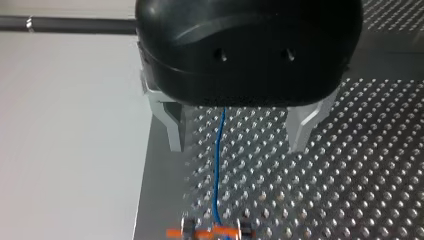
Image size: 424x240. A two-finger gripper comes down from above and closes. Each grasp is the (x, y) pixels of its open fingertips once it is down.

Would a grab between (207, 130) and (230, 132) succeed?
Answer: No

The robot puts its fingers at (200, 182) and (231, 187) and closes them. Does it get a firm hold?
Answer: Yes

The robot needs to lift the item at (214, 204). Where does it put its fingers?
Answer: [[204, 164], [228, 166]]

